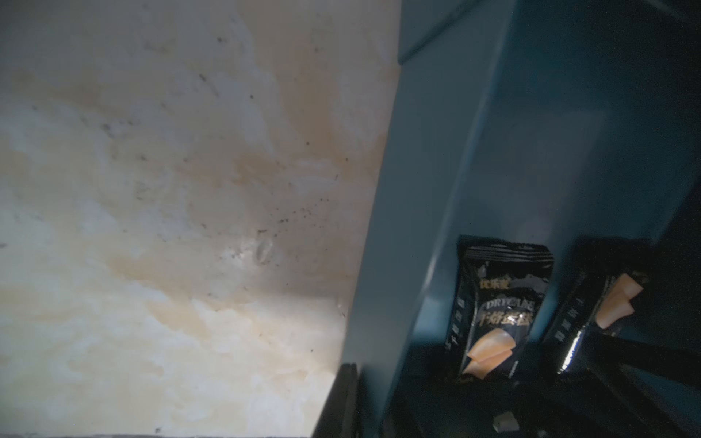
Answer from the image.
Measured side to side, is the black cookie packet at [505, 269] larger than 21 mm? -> yes
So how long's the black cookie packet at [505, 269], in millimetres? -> 75 mm
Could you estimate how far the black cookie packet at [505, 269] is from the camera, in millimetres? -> 115 mm
